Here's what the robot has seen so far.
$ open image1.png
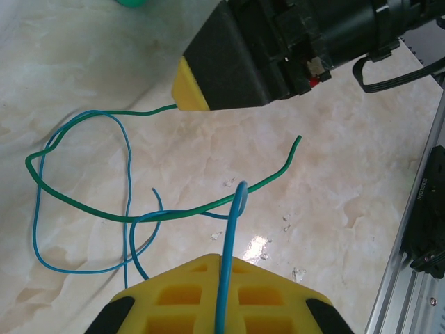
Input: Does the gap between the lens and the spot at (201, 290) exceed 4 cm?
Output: Yep.
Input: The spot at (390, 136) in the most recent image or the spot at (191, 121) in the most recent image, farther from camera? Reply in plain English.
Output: Looks like the spot at (390, 136) in the most recent image.
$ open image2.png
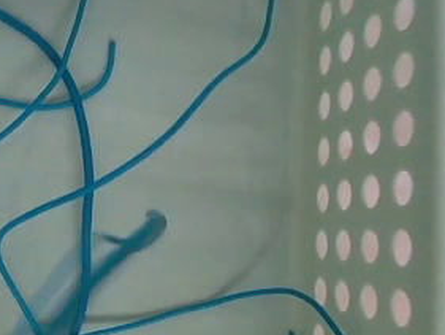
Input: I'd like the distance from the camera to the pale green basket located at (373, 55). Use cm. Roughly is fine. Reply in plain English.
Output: Depth: 17 cm.
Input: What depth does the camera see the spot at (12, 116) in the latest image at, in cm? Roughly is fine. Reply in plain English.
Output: About 20 cm.
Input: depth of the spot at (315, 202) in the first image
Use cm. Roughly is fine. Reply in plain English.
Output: I'd estimate 30 cm.
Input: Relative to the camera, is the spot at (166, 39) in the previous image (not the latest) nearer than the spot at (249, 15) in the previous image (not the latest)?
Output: Nope.
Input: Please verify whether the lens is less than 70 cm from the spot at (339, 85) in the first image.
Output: Yep.
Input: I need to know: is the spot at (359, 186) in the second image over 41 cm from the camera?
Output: Nope.
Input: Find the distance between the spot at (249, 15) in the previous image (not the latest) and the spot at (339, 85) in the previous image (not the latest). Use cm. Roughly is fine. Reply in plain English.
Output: Close to 27 cm.
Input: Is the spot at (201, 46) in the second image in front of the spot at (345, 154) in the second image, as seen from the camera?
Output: Nope.
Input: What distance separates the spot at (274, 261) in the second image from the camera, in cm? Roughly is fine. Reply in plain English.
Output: It's about 21 cm away.
